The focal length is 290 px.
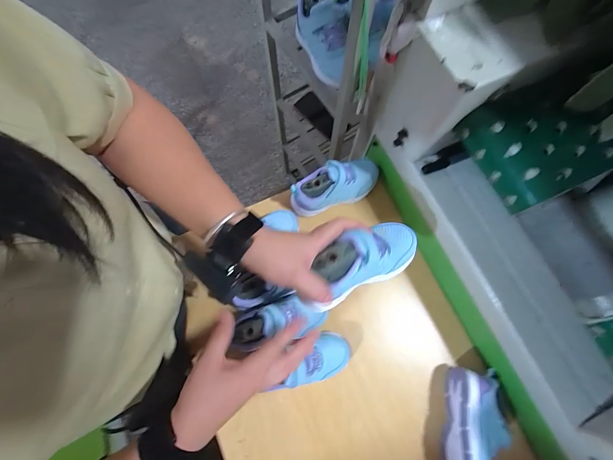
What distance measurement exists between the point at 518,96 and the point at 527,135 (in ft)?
0.176

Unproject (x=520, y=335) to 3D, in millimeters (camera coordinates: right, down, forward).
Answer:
(314, 154, 424)

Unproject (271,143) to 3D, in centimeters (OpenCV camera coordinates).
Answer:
(-18.0, -44.7, 148.8)

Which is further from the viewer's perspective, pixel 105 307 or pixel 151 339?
pixel 151 339

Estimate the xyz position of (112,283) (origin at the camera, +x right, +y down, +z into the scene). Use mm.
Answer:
(-159, 44, 237)

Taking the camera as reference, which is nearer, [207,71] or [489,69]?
[489,69]

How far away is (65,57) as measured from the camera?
22.8 centimetres

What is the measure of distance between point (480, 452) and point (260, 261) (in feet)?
1.428

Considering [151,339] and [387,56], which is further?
[387,56]

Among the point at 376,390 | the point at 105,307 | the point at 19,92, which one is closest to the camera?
the point at 19,92

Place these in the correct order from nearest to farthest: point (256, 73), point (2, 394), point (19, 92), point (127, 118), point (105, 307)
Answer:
1. point (2, 394)
2. point (19, 92)
3. point (105, 307)
4. point (127, 118)
5. point (256, 73)

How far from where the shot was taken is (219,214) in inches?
12.80

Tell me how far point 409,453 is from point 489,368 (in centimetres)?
20.0

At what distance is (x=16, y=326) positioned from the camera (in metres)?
0.177

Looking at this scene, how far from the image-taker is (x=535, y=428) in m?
0.461

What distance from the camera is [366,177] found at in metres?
0.565

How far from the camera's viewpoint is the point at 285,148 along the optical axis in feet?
3.591

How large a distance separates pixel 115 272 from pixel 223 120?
1466 mm

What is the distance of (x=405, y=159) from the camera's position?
47.9 centimetres

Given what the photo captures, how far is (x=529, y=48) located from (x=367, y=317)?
44.4 cm

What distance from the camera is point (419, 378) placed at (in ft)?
1.691

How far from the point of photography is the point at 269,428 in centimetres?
50.6

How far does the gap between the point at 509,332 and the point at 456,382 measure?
126mm
